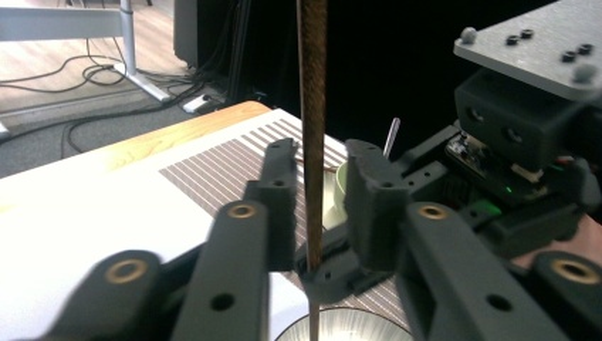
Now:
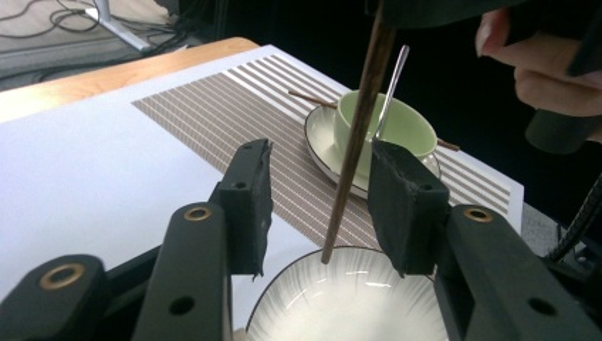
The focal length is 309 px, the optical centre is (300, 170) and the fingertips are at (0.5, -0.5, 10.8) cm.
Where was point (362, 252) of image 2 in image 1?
[355, 313]
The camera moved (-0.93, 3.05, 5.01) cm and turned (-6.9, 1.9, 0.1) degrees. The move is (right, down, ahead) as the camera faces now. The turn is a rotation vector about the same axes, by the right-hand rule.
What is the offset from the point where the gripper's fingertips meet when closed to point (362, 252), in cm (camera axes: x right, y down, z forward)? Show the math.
Same point in image 1: (355, 313)
Lens distortion: small
Without the rotation = (355, 313) rotated by (6.9, -1.9, -0.1) degrees = (342, 269)
Parallax in x = 342 - 362 = -20 px
Pixels from centre = 342 - 300 = 42 px
Depth = (focal length * move right - pixels from centre * move ahead) / parallax = (309 * (-0.93) - 42 * 5.01) / (-20) = (-287.37 - 210.42) / (-20) = -497.79 / (-20) = 24.9 cm
Right of the camera = (x - centre x) * depth / focal length = (362 - 300) * 24.9 / 309 = 5.0 cm
Down from the camera = (y - centre y) * depth / focal length = (252 - 170) * 24.9 / 309 = 6.6 cm
From the fingertips = (right, down, depth) - fingertips = (5.0, 6.6, 24.9) - (0.5, -0.5, 10.8) = (4.5, 7.1, 14.1) cm
If I closed now, would that point be between the fingertips? no
